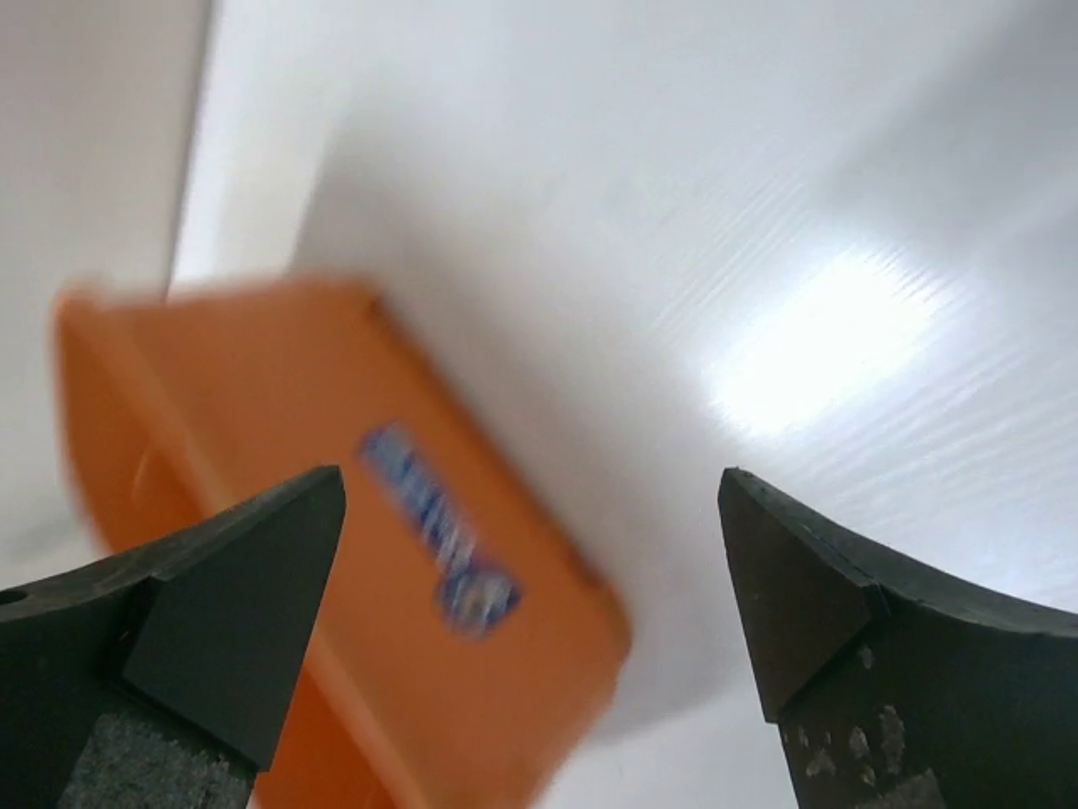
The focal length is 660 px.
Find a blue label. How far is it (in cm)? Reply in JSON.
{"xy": [477, 594], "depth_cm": 33.0}
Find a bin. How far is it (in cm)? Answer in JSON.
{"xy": [469, 644], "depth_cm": 31.0}
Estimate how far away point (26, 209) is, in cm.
49.2
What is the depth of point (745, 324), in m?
0.283
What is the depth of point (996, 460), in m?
0.237
